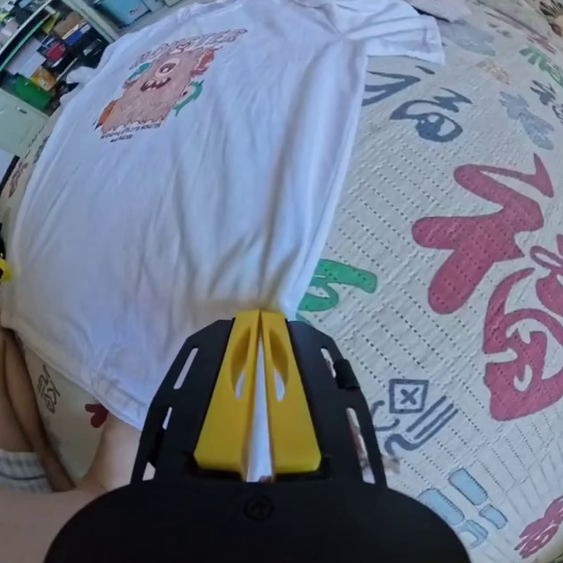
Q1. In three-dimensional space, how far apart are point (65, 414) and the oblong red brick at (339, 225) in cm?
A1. This photo doesn't show any oblong red brick.

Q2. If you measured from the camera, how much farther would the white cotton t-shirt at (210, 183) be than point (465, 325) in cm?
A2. Approximately 5 centimetres.

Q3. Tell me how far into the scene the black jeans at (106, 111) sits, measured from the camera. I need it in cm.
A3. I can't spot any black jeans.

